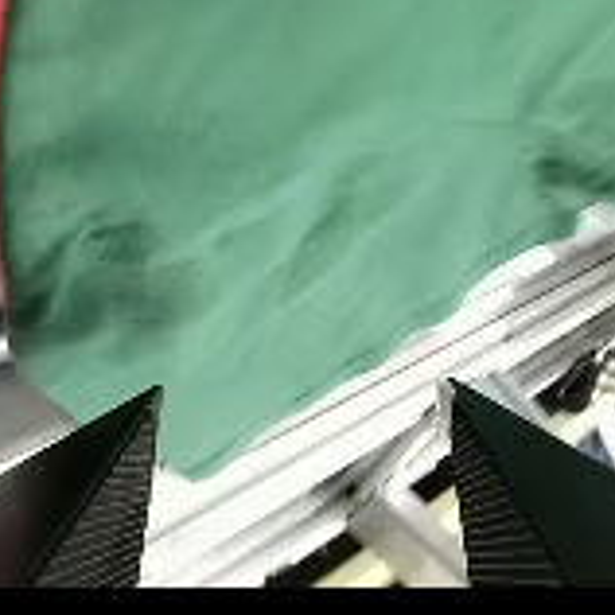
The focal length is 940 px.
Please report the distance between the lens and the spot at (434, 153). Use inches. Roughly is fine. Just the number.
9
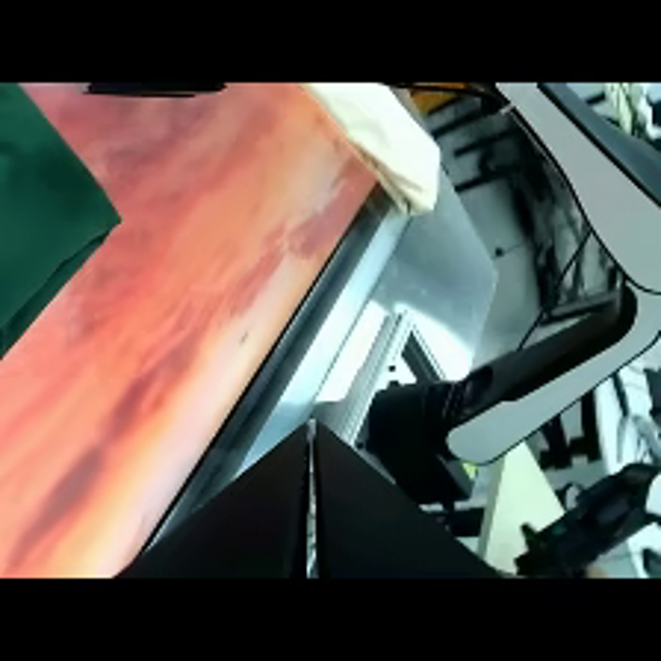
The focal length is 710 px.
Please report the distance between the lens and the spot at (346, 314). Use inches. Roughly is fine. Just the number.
33
